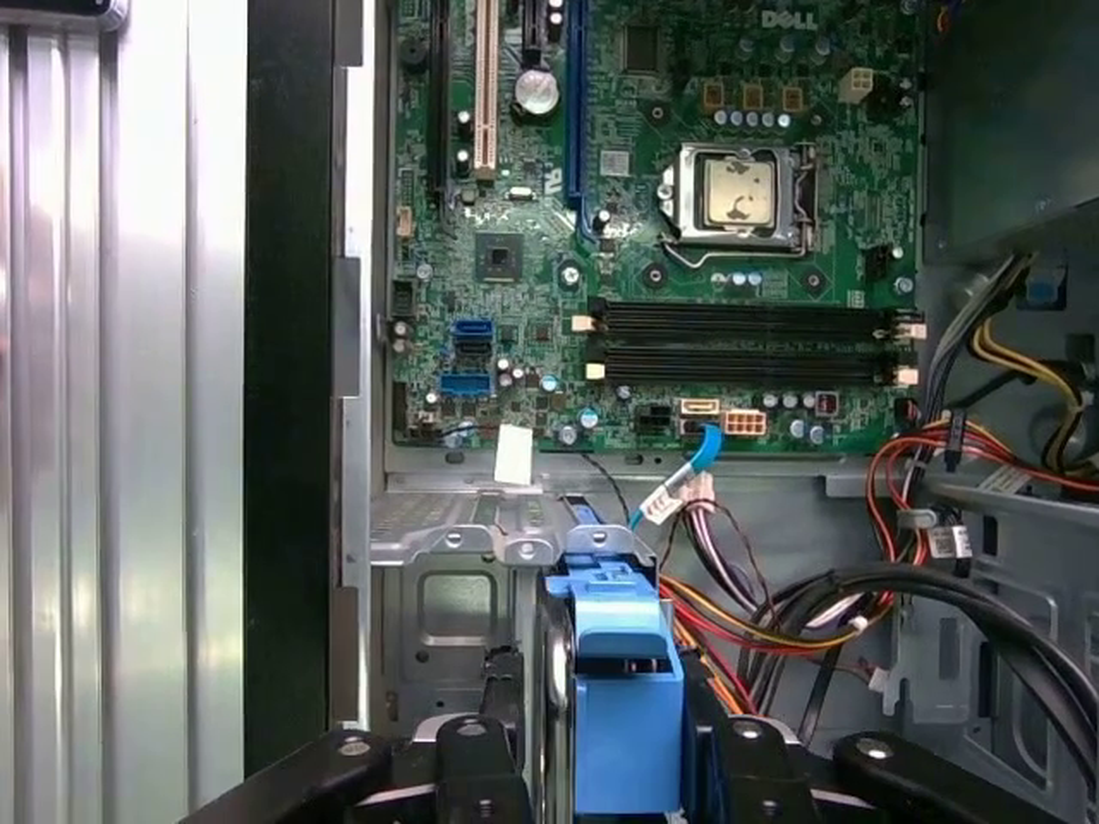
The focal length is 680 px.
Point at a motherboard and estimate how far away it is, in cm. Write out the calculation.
Position in the image: (658, 210)
Edge pixels: (394, 227), (917, 227)
Apparent size = 917 − 394 = 523 px
Actual size ≈ 24.6 cm
Depth = focal length × actual size ÷ apparent size = 680 × 24.6 ÷ 523 = 32.0 cm
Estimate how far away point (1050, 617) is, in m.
0.238
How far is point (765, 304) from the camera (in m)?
0.317
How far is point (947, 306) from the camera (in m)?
0.332
